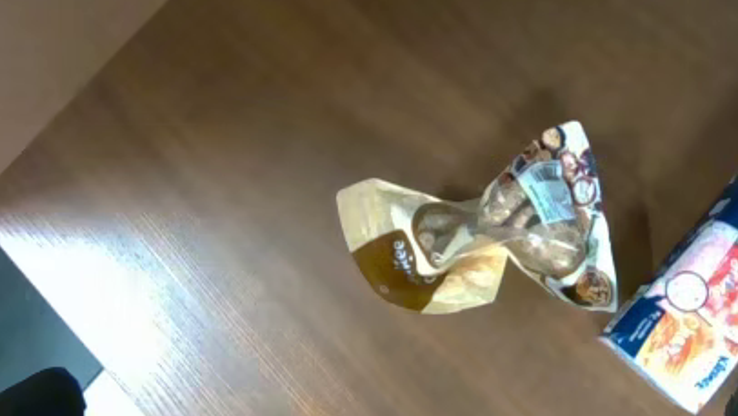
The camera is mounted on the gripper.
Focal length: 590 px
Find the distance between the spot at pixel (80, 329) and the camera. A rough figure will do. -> about 0.55 m
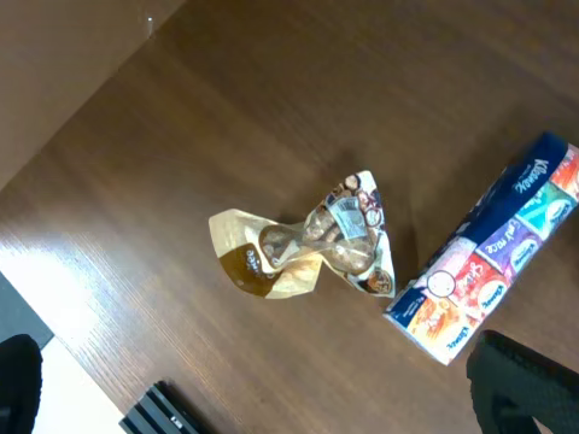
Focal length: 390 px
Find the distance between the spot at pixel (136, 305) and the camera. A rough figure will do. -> about 0.49 m
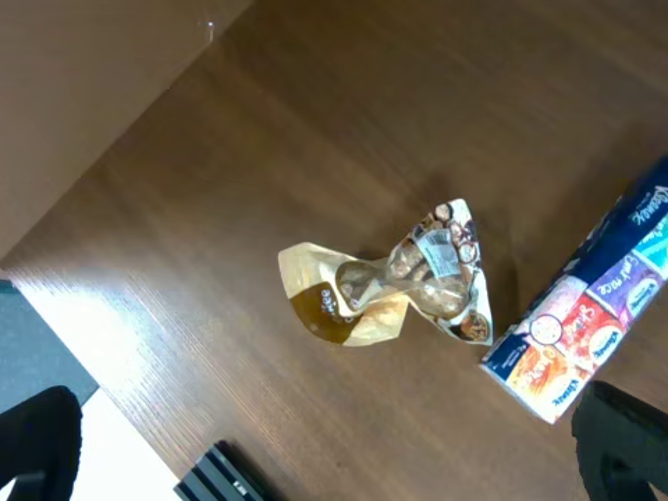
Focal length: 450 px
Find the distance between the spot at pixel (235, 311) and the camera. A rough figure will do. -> about 0.51 m
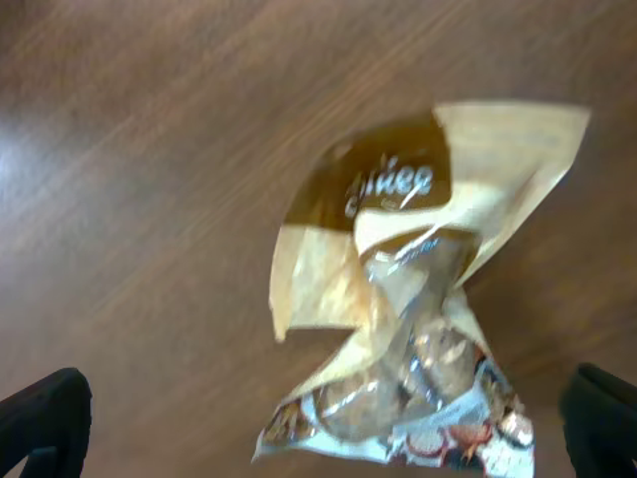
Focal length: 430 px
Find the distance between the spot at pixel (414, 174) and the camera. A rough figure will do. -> about 0.16 m
